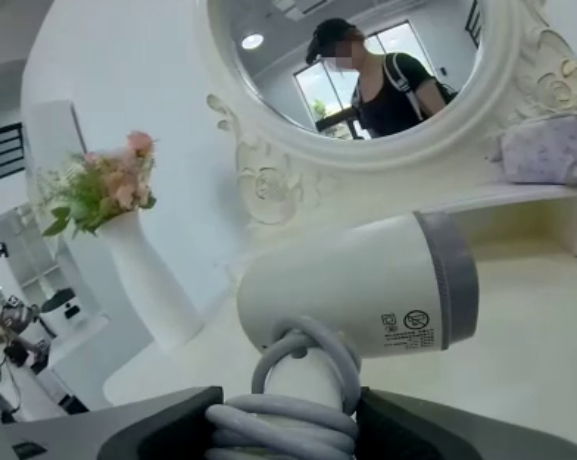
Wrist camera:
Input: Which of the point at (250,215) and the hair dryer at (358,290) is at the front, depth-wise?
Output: the hair dryer at (358,290)
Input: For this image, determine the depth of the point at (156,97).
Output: 53.9 centimeters
